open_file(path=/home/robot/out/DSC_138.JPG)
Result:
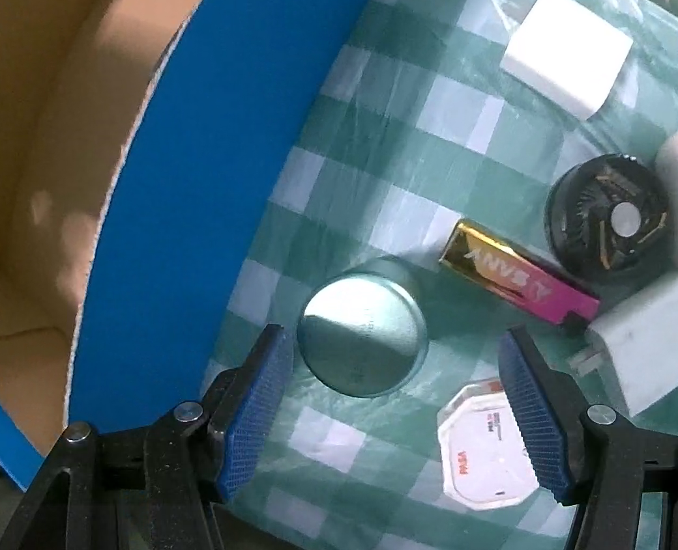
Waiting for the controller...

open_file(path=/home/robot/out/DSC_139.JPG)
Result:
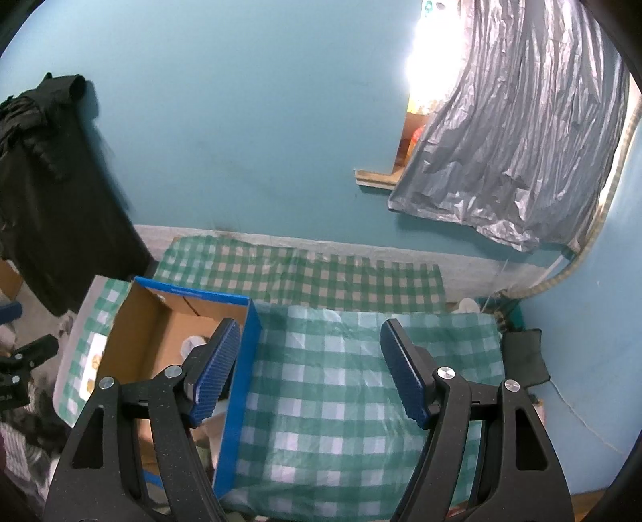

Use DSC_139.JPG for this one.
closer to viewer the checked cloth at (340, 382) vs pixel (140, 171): the checked cloth at (340, 382)
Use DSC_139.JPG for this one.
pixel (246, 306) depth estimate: 0.36 m
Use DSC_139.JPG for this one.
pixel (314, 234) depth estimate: 0.90 m
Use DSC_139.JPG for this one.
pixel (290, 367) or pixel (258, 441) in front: pixel (258, 441)
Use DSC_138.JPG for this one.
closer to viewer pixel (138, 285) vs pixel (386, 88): pixel (138, 285)
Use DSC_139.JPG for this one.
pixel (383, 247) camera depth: 0.91 m
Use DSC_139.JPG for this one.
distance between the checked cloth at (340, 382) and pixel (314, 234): 0.61 m
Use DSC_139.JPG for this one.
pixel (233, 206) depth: 0.84 m
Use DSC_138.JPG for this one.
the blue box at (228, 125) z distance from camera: 0.13 m
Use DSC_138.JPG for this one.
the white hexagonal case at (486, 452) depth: 0.16 m
